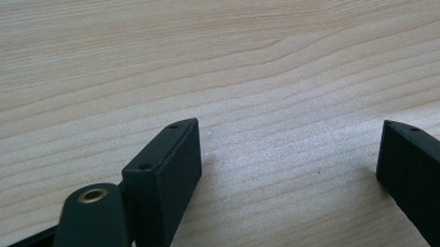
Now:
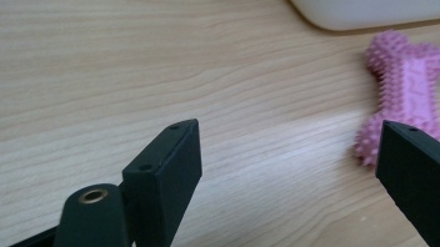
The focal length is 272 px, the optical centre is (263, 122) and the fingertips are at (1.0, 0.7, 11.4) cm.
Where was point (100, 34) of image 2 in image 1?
out of view
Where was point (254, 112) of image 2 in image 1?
[355, 95]
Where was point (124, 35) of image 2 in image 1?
out of view
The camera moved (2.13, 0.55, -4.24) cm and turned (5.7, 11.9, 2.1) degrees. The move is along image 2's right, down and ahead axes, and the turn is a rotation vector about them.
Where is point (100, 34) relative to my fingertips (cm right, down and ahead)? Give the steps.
In image 1: out of view, so can't triangulate
Depth by eye: about 19.0 cm
Right of the camera = (x - centre x) * depth / focal length = (100 - 263) * 19.0 / 272 = -11.4 cm
Down from the camera = (y - centre y) * depth / focal length = (34 - 122) * 19.0 / 272 = -6.1 cm
Offset = (right, down, depth) - fingertips = (-11.4, -6.1, 19.0) - (1.0, 0.7, 11.4) = (-12.4, -6.8, 7.6) cm
Is that point where the fingertips would close? no
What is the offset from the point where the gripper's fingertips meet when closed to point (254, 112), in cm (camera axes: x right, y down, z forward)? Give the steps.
In image 1: (355, 95)
Lens distortion: small
With the camera's turn undone = (355, 95) rotated by (-5.7, -11.9, -2.1) degrees = (295, 121)
Disparity in x = 295 - 254 = 41 px
Pixels from centre = 295 - 263 = 32 px
Depth = (focal length * move right - pixels from centre * move ahead) / disparity = (272 * 2.13 - 32 * (-4.24)) / 41 = (579.36 - (-135.68)) / 41 = 715.04 / 41 = 17.4 cm
Right of the camera = (x - centre x) * depth / focal length = (254 - 263) * 17.4 / 272 = -0.6 cm
Down from the camera = (y - centre y) * depth / focal length = (112 - 122) * 17.4 / 272 = -0.6 cm
Offset = (right, down, depth) - fingertips = (-0.6, -0.6, 17.4) - (1.0, 0.7, 11.4) = (-1.6, -1.3, 6.0) cm
Is that point where the fingertips would close? no
